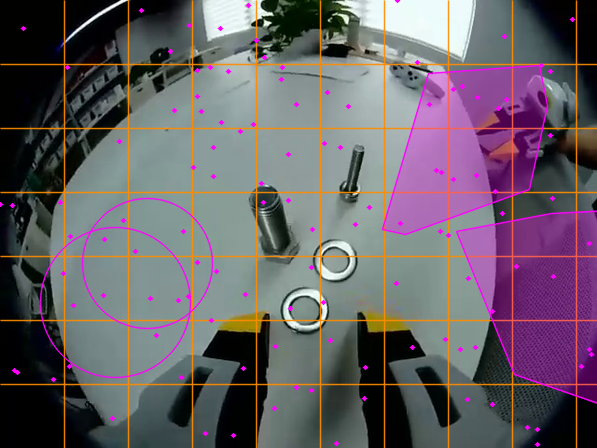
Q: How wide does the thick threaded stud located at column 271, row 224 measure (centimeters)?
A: 1.8 centimetres
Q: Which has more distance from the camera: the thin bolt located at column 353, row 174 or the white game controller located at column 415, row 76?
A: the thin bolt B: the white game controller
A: B
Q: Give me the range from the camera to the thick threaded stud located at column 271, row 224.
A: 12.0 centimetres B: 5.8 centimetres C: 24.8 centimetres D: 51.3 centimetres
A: A
